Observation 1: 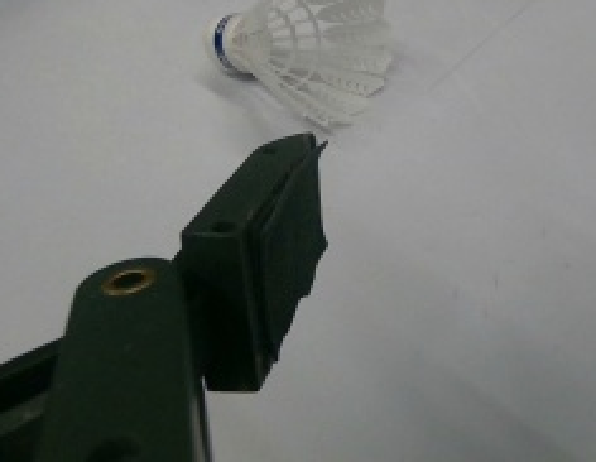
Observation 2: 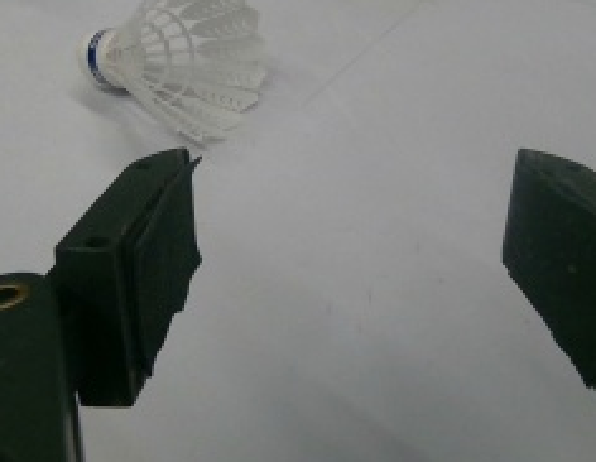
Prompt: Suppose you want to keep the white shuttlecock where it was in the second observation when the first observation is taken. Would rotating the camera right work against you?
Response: no

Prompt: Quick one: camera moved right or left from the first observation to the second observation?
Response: right

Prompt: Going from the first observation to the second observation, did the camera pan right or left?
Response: right

